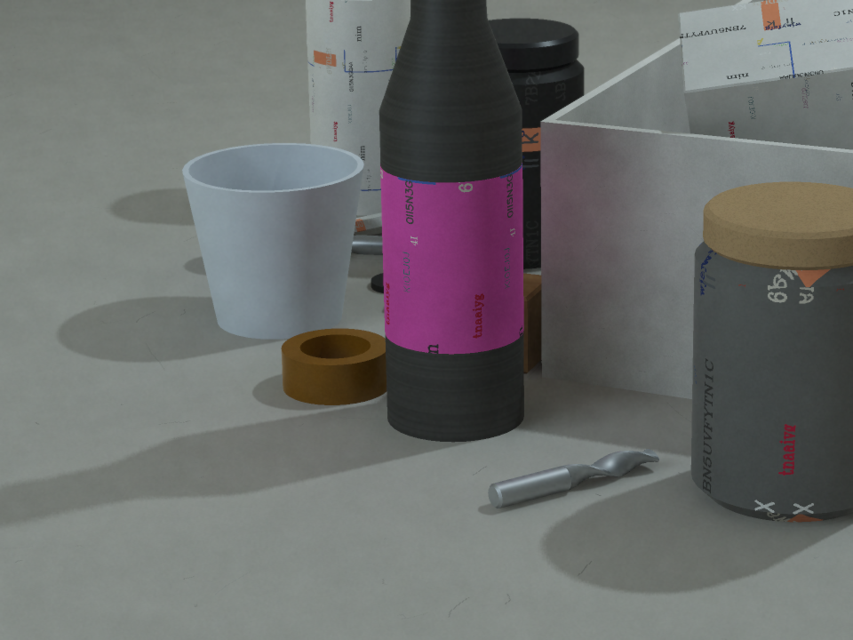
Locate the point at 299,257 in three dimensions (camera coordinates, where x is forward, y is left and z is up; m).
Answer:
(1.158, 0.060, 0.030)

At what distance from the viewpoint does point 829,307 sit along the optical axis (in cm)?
92.8

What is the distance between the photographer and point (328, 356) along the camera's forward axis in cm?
112.7

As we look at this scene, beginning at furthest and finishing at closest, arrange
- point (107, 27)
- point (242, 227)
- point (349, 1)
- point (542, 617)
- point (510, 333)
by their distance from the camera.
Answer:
point (107, 27)
point (349, 1)
point (242, 227)
point (510, 333)
point (542, 617)

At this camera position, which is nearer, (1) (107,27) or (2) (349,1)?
(2) (349,1)

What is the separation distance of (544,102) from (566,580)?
1.247 ft

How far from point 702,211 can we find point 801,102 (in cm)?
6.3

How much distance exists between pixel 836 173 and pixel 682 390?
0.413 ft

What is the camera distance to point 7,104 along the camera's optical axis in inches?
63.83

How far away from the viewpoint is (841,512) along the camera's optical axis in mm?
961

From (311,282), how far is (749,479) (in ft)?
0.94

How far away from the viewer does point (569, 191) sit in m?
1.09

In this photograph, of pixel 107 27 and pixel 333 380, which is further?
pixel 107 27

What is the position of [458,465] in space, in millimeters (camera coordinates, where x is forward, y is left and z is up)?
(1025, -13, -61)

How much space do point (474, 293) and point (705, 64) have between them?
0.487 feet

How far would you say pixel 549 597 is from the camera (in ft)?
2.96

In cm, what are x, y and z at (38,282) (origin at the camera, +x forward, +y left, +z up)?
(126.6, 20.0, 1.9)

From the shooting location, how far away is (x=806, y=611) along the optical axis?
0.89 metres

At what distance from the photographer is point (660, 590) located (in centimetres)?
90.8

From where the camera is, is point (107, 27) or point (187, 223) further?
point (107, 27)

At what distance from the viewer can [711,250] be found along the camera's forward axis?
95.4 cm

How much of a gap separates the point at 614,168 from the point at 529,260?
19.6 cm

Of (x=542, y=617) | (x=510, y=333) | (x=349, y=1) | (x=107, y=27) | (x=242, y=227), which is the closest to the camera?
(x=542, y=617)
